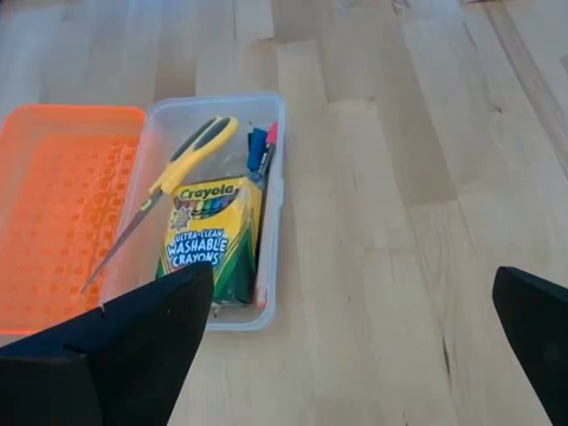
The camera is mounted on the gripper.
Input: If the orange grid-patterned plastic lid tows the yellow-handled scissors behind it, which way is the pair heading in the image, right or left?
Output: left
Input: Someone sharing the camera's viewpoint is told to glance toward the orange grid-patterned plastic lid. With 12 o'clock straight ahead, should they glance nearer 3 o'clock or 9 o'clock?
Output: 9 o'clock
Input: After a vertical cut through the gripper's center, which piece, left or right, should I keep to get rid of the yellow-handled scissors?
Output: right
